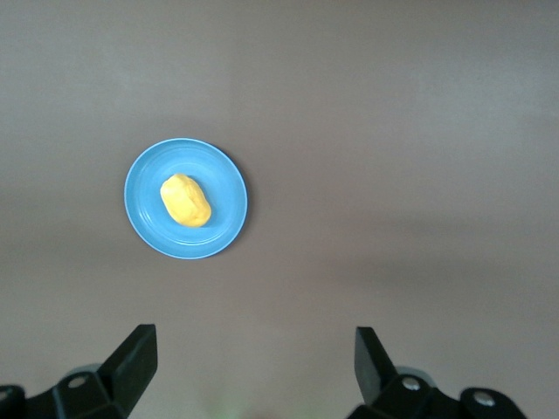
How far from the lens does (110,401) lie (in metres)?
0.108

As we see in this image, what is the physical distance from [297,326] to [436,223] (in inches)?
11.85

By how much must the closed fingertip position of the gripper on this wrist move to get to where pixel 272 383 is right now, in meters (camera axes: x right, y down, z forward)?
(-0.007, 0.268, 0.473)

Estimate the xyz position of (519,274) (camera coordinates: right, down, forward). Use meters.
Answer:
(0.413, 0.111, 0.582)

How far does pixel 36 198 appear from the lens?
1.872ft

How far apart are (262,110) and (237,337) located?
403mm

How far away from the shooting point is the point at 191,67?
52.5 centimetres

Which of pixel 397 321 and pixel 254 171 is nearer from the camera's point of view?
pixel 254 171

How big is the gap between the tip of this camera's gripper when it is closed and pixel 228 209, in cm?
40.6

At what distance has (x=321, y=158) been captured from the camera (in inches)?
21.69

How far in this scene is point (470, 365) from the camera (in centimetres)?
61.8

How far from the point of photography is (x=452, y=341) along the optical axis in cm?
61.0

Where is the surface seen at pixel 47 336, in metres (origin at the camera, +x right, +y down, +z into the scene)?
(-0.435, 0.234, 0.622)

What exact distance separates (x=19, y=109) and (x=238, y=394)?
2.052 ft

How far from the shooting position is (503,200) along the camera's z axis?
21.99 inches

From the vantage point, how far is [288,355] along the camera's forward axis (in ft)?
2.046

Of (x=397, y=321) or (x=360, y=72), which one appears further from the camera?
(x=397, y=321)

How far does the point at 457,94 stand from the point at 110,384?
58.5cm

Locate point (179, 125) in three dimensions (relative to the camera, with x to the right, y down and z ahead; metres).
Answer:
(-0.165, -0.138, 0.544)

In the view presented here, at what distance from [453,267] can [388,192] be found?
7.05 inches

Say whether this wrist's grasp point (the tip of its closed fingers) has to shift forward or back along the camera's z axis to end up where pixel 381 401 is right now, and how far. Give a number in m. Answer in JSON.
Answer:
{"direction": "back", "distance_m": 0.066}

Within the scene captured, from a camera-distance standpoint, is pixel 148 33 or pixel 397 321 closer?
pixel 148 33

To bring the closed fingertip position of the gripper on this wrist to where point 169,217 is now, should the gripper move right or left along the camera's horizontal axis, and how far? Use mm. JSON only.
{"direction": "left", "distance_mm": 176}

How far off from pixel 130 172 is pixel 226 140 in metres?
0.160

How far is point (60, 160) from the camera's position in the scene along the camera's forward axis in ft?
1.827
